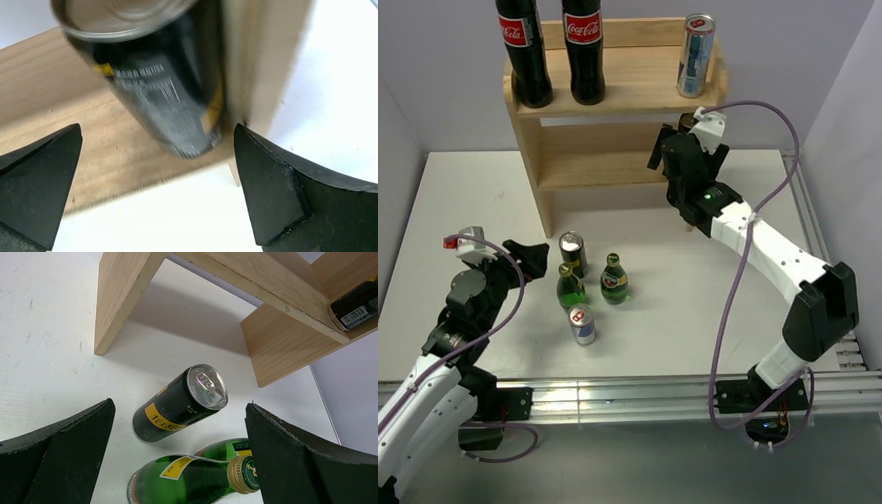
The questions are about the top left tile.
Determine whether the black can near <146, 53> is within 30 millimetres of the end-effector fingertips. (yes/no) No
